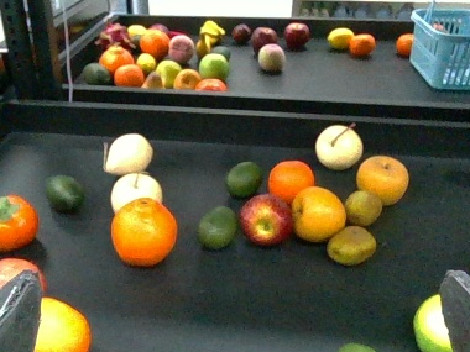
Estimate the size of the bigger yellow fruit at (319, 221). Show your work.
Real span ~ 8.4 cm
Edges: (319, 187), (319, 241)
Span in pixels = 241 - 187 = 54 px
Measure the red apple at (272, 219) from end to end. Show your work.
Real span ~ 7.8 cm
Edges: (240, 219), (292, 219)
Span in pixels = 292 - 240 = 52 px
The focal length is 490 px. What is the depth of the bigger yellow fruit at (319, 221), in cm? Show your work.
Distance = focal length * real span / span in pixels = 490 * 8.4 / 54 = 76.2 cm
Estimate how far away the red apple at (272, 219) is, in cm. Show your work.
Distance = focal length * real span / span in pixels = 490 * 7.8 / 52 = 73.5 cm
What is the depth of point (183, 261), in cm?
73.2
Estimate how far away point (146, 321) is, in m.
0.633
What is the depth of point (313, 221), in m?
0.737
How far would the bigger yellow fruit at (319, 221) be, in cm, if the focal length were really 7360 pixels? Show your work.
Distance = focal length * real span / span in pixels = 7360 * 8.4 / 54 = 1144.9 cm
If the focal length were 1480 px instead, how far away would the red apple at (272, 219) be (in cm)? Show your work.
Distance = focal length * real span / span in pixels = 1480 * 7.8 / 52 = 222.0 cm
